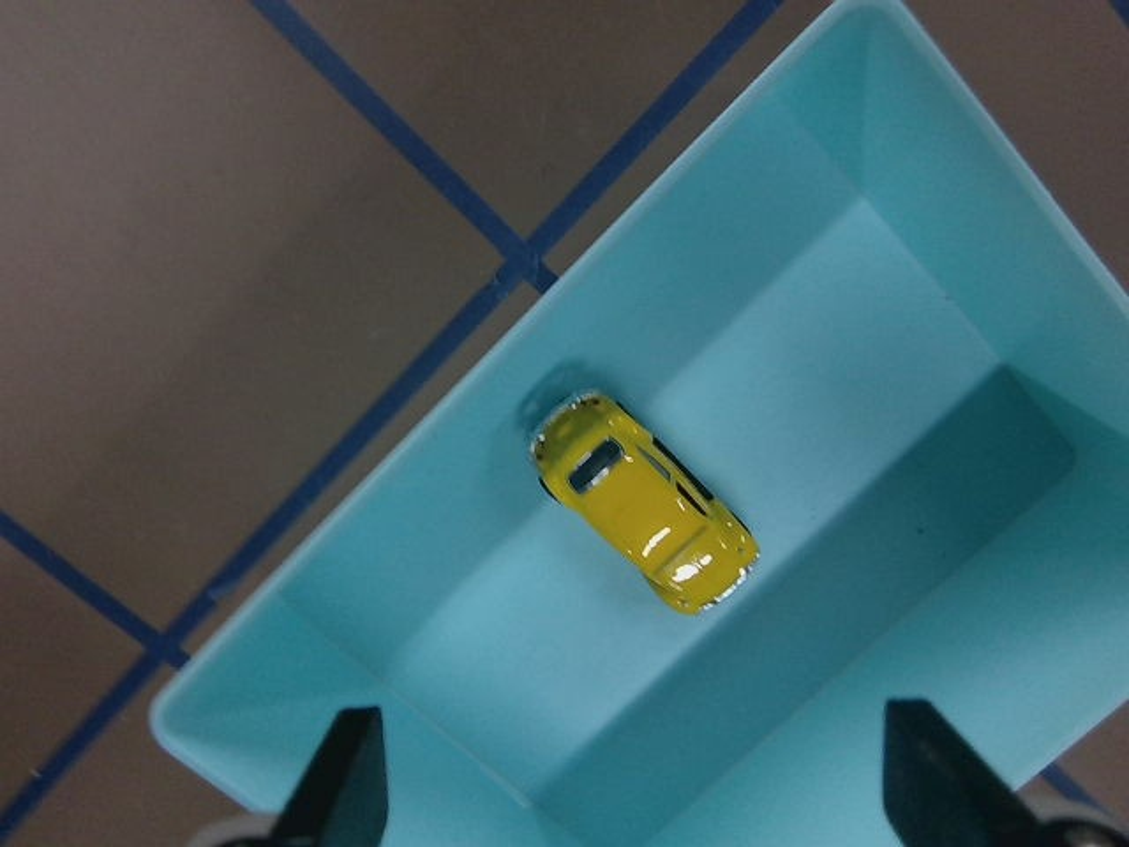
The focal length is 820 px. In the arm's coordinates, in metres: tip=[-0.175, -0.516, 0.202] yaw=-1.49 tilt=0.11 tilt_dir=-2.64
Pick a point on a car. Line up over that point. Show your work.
Car: pixel (602, 463)
Spot straight below the gripper: (581, 492)
Error right in the picture ≈ 0.008 m
Error up in the picture ≈ 0.011 m
Picture right, in the arm's axes = (cos(yaw), sin(yaw)) = (cos(-1.49), sin(-1.49)) = (0.081, -0.997)
Picture up, in the arm's axes = (-sin(yaw), cos(yaw)) = (0.997, 0.081)
Move = error right * picture right + error up * picture up = 0.008 * (0.081, -0.997) + 0.011 * (0.997, 0.081) = (0.012, -0.007) m
New position = tip + move = (-0.175, -0.516) + (0.012, -0.007) = (-0.163, -0.523) m
Distance to move = sqrt(0.012^2 + (-0.007)^2) = 0.014 m
Lined up before the move (within 0.02 m)? 0.014 < 0.02, so yes
